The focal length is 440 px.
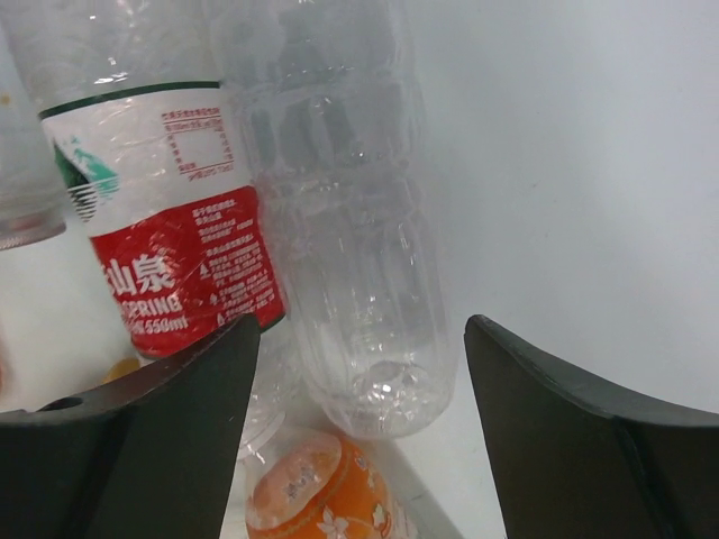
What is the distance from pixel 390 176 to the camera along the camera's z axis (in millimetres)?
186

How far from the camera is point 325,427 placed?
0.735ft

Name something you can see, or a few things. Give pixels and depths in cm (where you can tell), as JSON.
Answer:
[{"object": "orange bottle", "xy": [315, 494], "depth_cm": 18.4}, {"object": "clear ribbed bottle", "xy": [360, 247]}, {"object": "red-labelled bottle", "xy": [185, 247], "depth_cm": 14.4}]

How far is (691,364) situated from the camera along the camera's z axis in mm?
197

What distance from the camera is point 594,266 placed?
0.616 feet

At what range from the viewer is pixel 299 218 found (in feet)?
0.644

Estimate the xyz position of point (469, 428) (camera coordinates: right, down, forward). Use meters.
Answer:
(0.053, 0.079, 0.222)

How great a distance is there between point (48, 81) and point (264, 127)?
7.6 cm

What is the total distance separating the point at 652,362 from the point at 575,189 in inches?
3.54

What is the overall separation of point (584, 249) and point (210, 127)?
6.10 inches

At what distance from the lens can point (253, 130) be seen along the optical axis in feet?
0.610

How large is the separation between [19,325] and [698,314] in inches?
13.14

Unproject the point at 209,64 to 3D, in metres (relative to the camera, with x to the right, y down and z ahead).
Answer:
(-0.052, -0.070, 0.146)

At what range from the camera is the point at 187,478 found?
0.298ft

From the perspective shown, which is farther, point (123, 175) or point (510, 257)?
point (510, 257)

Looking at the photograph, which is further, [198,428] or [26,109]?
[26,109]

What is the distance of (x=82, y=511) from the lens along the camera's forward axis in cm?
6.2

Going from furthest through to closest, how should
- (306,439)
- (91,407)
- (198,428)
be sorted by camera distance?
(306,439) → (198,428) → (91,407)
